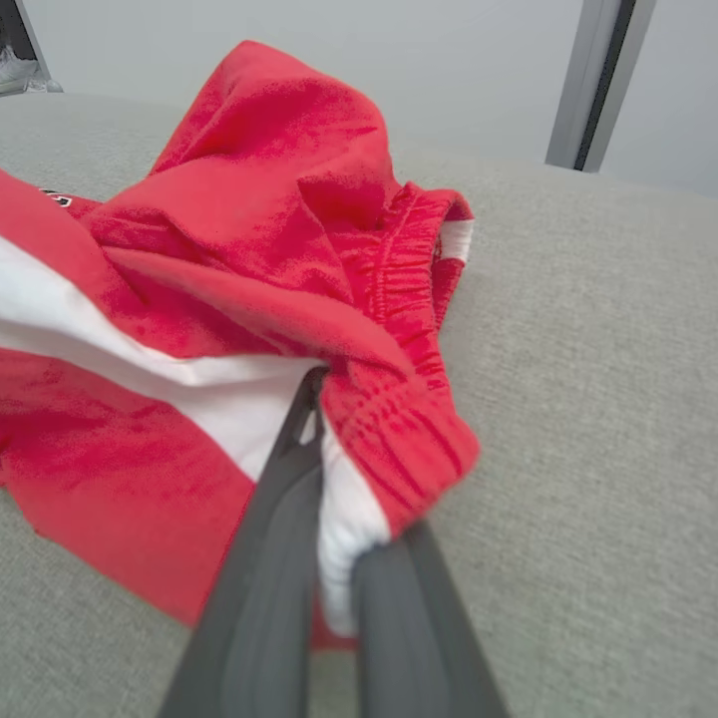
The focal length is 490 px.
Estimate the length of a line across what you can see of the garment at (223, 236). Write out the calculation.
Physical span ≈ 16.0 cm
Endpoints: (33, 525), (328, 77)
Span in the image = √((328 - 33)² + (525 - 77)²) = 536 px
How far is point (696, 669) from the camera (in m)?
0.114
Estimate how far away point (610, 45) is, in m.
0.491
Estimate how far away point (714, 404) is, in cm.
16.8
